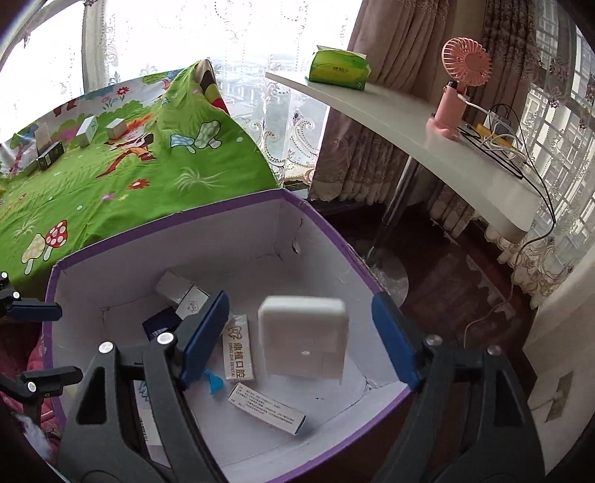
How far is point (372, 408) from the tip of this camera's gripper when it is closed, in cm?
12.4

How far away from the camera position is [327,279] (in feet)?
0.822

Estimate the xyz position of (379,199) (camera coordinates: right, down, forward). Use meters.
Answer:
(0.414, -0.168, 1.156)

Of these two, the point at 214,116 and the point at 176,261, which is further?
the point at 214,116

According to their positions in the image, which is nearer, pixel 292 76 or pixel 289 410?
pixel 289 410

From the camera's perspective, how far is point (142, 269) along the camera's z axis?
0.727 feet

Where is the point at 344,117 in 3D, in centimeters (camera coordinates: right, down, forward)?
(16.9, -44.4, 80.6)

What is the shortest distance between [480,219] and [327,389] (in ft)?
4.783

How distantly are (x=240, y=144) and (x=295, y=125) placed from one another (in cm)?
65.0

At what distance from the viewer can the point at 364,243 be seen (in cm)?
111.5

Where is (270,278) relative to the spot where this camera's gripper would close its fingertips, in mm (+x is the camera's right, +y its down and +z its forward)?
(-43, 28, 179)

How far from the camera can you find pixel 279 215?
0.944 feet

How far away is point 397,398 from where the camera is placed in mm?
121

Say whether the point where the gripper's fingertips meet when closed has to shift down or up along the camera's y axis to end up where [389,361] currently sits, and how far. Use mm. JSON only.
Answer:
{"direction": "down", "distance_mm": 86}

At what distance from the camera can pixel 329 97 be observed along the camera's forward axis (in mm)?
334

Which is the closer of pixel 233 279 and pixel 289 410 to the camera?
pixel 289 410

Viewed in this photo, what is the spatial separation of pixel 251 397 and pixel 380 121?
0.345 meters

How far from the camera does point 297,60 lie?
62.5 centimetres

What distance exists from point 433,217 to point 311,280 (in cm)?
122.3

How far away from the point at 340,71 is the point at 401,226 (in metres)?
1.134

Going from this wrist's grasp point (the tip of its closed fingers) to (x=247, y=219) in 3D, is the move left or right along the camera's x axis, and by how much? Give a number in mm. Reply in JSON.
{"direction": "left", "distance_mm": 65}

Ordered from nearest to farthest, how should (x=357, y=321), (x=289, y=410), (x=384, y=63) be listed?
(x=289, y=410), (x=357, y=321), (x=384, y=63)

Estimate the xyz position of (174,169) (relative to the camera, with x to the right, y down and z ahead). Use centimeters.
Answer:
(-17.7, -8.6, 27.7)

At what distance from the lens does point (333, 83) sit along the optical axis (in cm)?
42.7

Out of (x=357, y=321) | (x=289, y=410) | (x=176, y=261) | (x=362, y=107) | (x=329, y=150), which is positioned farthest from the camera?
(x=329, y=150)

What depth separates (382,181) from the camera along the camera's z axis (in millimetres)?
1076

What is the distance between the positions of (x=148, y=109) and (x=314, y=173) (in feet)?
2.353
